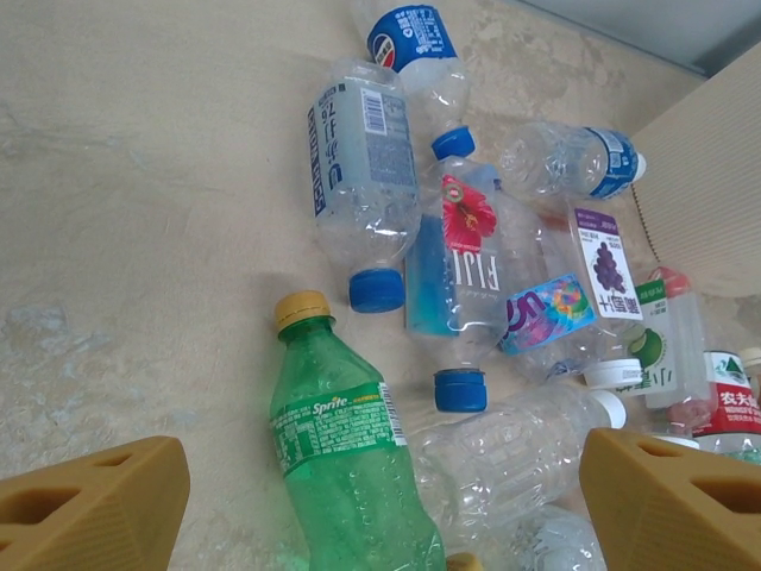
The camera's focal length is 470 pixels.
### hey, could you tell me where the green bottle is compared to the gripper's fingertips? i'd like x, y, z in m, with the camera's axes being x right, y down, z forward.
[-0.014, 0.043, 0.110]

